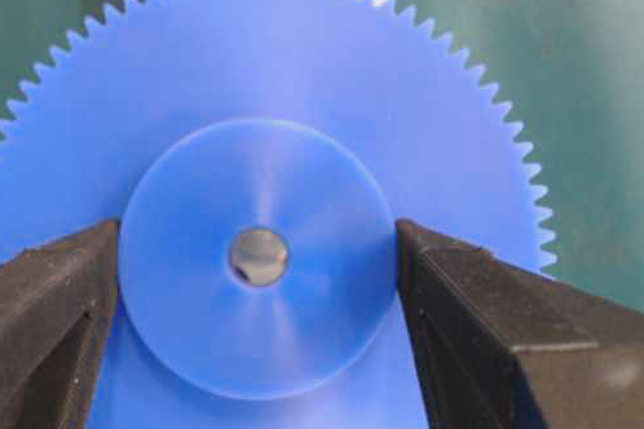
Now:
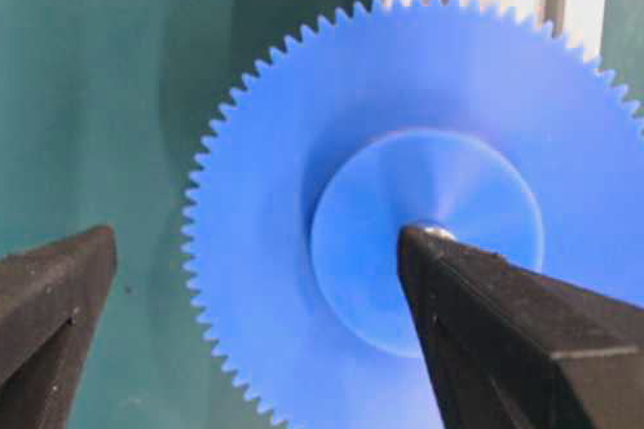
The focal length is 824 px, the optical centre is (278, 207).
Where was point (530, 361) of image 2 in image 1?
on the gripper
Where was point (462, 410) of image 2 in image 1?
on the gripper
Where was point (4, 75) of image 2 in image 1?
out of view
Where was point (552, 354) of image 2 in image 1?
on the gripper
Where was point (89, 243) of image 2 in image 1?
on the gripper
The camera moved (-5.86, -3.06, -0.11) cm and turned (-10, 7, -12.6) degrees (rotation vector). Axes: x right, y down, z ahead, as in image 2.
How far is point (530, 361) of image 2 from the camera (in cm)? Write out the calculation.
In image 1: it moves with the camera, so can't triangulate
Depth ~ 10.2 cm
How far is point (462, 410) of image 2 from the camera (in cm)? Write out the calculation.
In image 1: it moves with the camera, so can't triangulate
Depth ~ 13.2 cm
